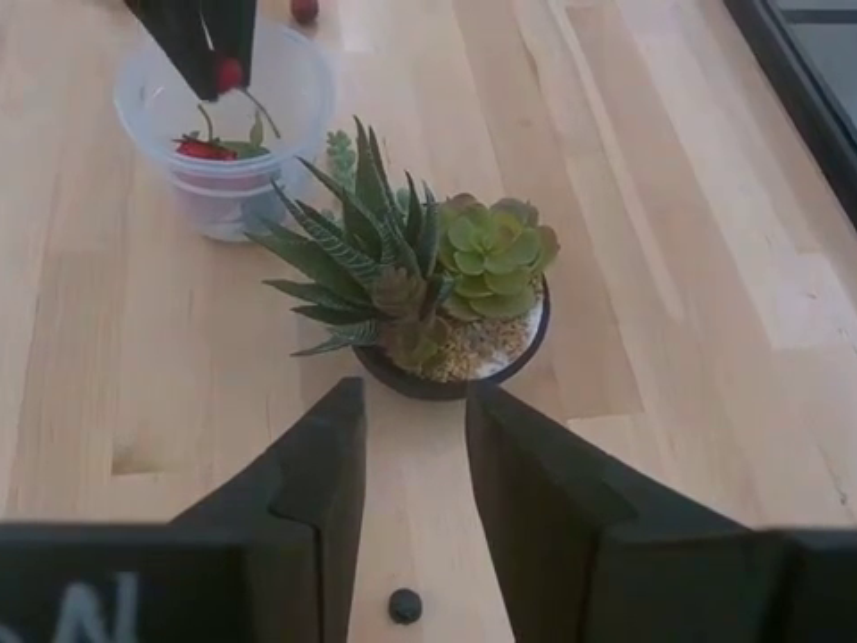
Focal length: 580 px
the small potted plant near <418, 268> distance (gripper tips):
13.6 centimetres
